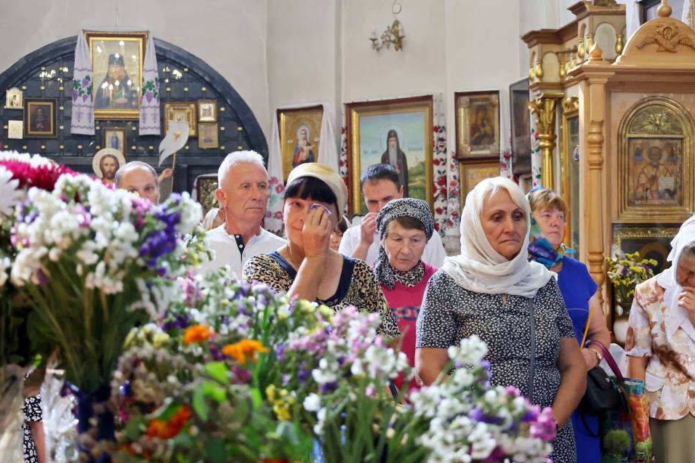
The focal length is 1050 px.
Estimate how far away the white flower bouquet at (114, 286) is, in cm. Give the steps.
Opposite edges: (87, 176), (87, 392)
Actual size ≈ 29.1 cm
Apparent size = 392 − 176 = 216 px
Distance = focal length × actual size / apparent size = 1050 × 29.1 / 216 = 141.5 cm
